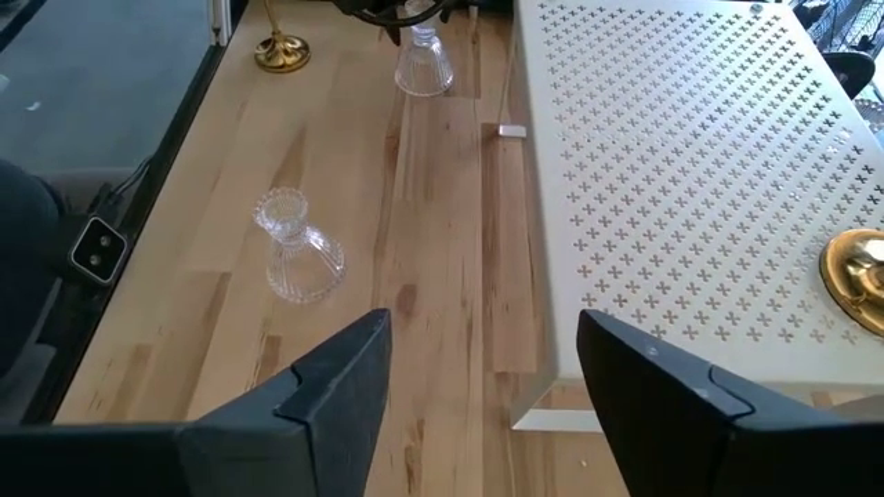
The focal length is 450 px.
> From fingertips to the gold holder near (851, 261), what's the distance?
From the fingertips, the distance to the gold holder near (851, 261) comes to 24cm.
